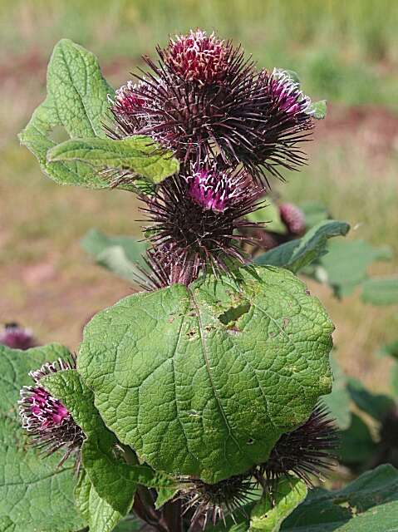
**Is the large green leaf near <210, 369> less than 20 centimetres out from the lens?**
No

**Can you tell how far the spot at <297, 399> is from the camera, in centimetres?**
Approx. 37.3 centimetres

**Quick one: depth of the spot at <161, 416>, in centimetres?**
Approx. 36.7 centimetres

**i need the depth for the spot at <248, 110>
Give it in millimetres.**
Approx. 383 millimetres

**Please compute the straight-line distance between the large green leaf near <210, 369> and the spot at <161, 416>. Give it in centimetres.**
Approx. 2.1 centimetres

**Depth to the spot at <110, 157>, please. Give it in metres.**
Approx. 0.347 metres

